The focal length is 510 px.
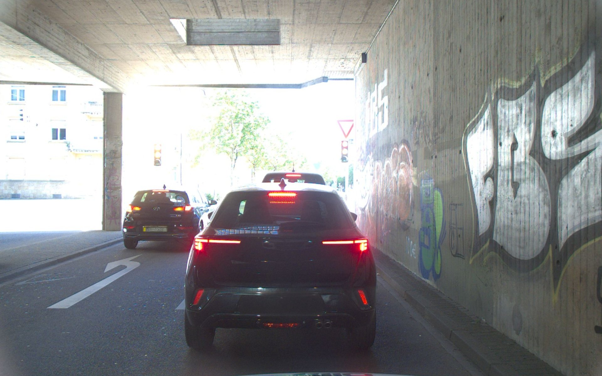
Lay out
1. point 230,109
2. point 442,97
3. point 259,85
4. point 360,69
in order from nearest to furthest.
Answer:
1. point 442,97
2. point 360,69
3. point 259,85
4. point 230,109

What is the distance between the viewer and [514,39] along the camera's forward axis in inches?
195

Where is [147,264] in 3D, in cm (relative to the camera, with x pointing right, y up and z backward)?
(-303, -145, -970)

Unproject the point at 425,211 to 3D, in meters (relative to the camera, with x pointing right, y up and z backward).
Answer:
(1.89, -0.41, -8.01)

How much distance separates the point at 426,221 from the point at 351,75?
9177 millimetres

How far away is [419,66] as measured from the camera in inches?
331

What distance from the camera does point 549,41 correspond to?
4273 mm

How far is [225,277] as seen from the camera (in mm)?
4309

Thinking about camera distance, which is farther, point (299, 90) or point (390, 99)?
point (299, 90)

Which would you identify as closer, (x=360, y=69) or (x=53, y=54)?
(x=53, y=54)

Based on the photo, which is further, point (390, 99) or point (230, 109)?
point (230, 109)

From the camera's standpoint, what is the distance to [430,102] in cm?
766

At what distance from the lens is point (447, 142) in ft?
22.7

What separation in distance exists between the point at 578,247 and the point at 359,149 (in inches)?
448

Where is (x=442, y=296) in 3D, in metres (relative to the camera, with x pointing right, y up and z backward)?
(1.83, -1.42, -6.76)

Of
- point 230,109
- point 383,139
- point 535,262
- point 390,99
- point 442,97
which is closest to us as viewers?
point 535,262

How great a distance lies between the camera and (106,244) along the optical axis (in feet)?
40.1

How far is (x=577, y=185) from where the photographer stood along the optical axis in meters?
3.87

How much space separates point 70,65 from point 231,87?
21.4ft

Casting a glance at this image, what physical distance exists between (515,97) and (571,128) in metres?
1.07

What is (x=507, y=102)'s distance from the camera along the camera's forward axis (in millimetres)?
5099

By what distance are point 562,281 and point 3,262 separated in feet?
29.7

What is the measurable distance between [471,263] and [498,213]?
3.26 ft
